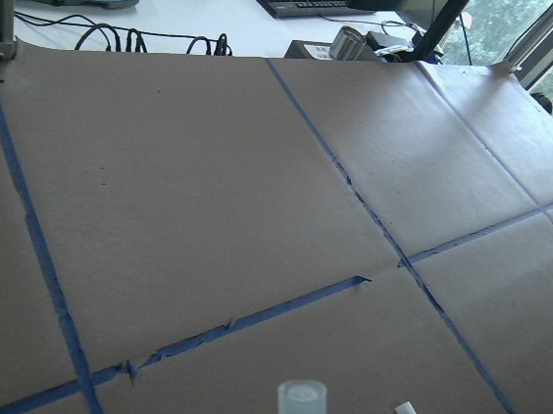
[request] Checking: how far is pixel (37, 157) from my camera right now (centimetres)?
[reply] 44.8 centimetres
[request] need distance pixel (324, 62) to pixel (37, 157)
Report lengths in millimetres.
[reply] 536 millimetres
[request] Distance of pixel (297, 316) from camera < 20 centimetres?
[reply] nope
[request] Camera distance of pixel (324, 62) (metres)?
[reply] 0.822 metres
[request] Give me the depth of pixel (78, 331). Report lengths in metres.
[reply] 0.363 metres
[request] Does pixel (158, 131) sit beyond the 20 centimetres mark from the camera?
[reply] yep
